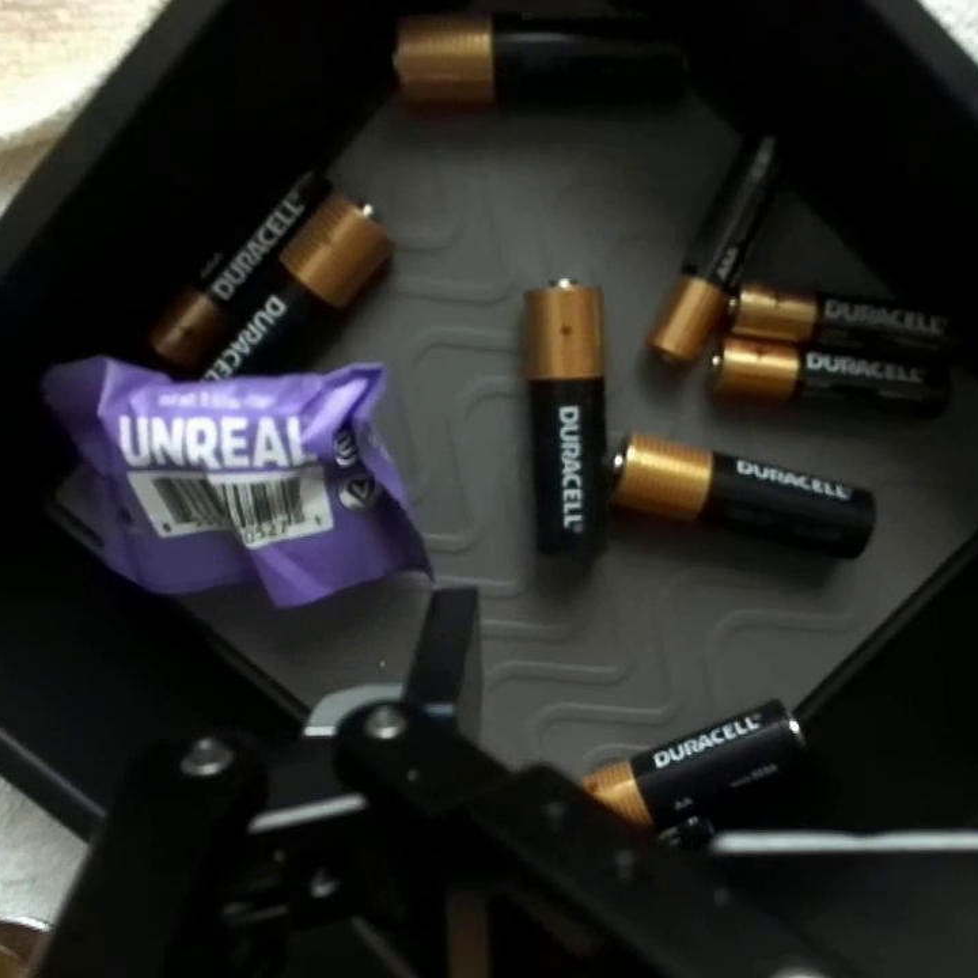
**In top-left-origin pixel coordinates, is the y of the upright-looking battery at 564,307 minus the y of the purple wrapper negative or positive?**
negative

**Dragging the purple wrapper to the right in the image: away from the centre or toward the centre?**
toward the centre

**Would sliding the purple wrapper a little rightward in the image bring it nearer to the upright-looking battery at 564,307?**
yes

